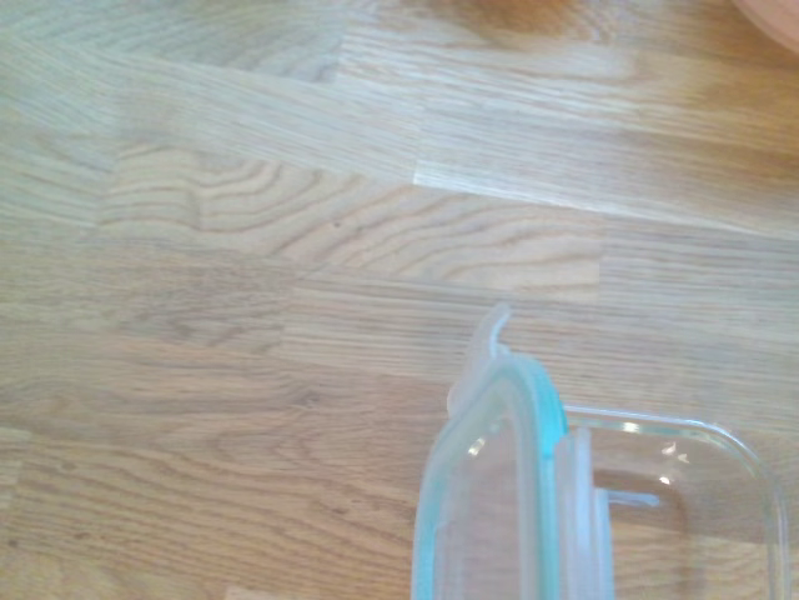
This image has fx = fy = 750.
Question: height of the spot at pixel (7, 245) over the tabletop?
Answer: approximately 0 millimetres

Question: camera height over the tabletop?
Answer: approximately 347 millimetres

